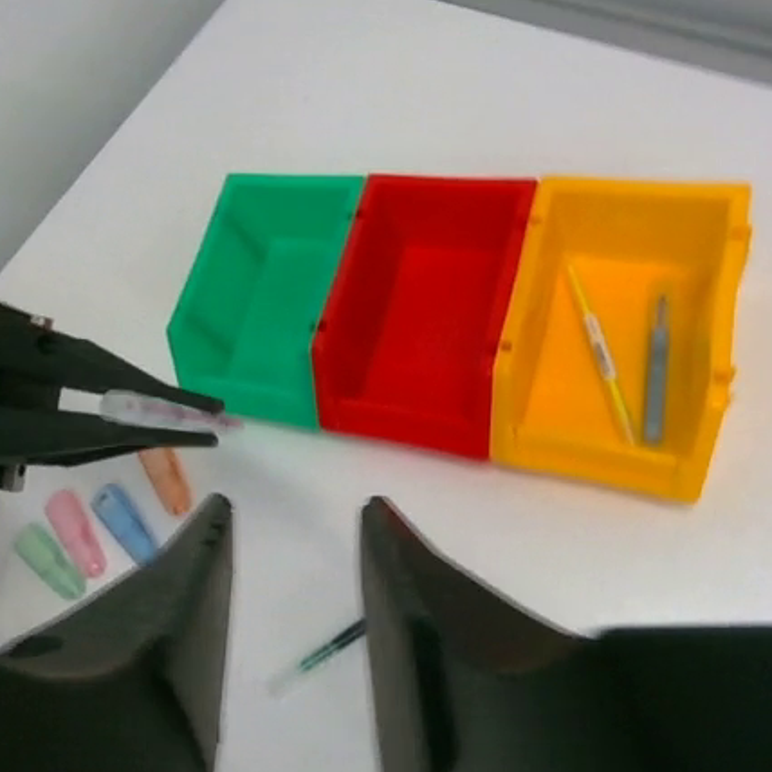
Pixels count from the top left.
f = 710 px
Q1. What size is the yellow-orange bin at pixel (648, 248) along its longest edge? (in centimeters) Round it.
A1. 18 cm

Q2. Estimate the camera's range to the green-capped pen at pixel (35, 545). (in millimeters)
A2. 586 mm

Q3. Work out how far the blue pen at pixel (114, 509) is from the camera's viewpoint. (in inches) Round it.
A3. 22 in

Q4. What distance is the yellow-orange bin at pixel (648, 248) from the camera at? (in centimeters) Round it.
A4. 46 cm

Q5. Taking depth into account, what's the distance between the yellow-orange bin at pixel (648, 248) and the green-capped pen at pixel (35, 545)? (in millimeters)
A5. 515 mm

